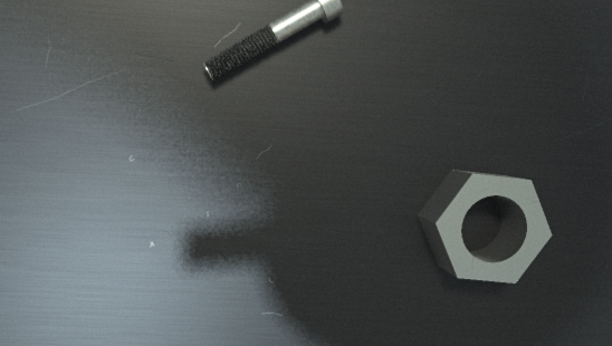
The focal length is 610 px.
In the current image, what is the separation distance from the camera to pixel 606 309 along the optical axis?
0.256 meters

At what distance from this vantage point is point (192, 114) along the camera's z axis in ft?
0.743

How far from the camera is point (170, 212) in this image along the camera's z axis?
0.228 m

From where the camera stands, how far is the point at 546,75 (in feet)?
0.803

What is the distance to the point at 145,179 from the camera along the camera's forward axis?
22.6cm

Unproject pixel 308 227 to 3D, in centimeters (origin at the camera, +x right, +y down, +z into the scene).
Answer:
(0.1, 2.1, 23.6)

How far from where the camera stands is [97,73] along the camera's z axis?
0.724 feet

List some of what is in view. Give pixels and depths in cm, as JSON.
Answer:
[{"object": "nut", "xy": [512, 234], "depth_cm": 23.7}, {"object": "bolt", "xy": [279, 29], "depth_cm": 21.9}]

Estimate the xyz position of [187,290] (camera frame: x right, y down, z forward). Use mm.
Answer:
(-46, 45, 231)

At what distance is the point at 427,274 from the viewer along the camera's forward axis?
0.244 meters

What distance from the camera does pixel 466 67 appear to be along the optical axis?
9.45 inches

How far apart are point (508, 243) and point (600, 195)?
4.8 centimetres
